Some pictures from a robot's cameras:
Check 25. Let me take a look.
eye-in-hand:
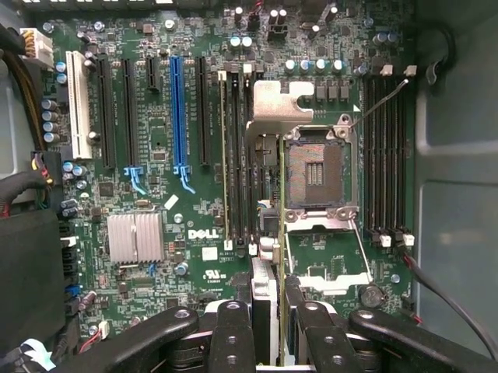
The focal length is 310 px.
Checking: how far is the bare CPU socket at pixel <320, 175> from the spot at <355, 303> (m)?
0.124m.
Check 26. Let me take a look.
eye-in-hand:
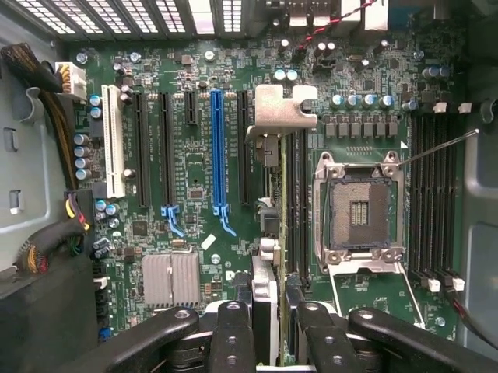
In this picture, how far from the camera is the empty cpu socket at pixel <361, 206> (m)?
0.255m.
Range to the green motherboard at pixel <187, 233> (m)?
0.253m.
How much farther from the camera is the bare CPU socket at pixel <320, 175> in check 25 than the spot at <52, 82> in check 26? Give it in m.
0.080m.
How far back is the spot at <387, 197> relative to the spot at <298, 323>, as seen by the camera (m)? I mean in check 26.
0.149m.
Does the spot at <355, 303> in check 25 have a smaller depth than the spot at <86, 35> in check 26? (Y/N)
N.
